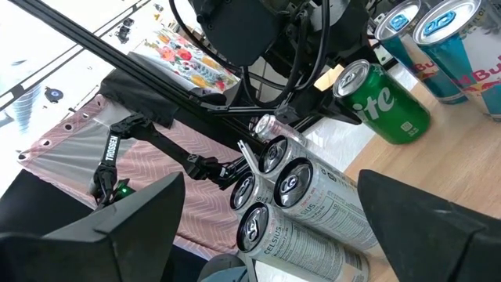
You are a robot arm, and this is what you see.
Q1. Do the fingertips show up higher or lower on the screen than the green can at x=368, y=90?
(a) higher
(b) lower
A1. (b) lower

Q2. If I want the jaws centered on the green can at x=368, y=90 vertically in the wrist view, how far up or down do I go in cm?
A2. Up 0.8 cm.

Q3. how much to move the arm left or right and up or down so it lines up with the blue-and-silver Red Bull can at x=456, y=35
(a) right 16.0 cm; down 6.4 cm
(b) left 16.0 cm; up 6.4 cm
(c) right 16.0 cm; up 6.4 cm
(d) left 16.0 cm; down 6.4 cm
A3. (c) right 16.0 cm; up 6.4 cm

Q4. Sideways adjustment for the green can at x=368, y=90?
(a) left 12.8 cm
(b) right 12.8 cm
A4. (b) right 12.8 cm

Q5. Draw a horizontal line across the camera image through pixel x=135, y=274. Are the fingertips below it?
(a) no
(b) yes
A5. (a) no

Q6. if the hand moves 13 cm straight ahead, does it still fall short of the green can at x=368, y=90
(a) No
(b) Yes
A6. (b) Yes

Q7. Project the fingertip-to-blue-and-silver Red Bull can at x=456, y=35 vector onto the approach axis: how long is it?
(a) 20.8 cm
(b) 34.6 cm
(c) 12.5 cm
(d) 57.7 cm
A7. (c) 12.5 cm

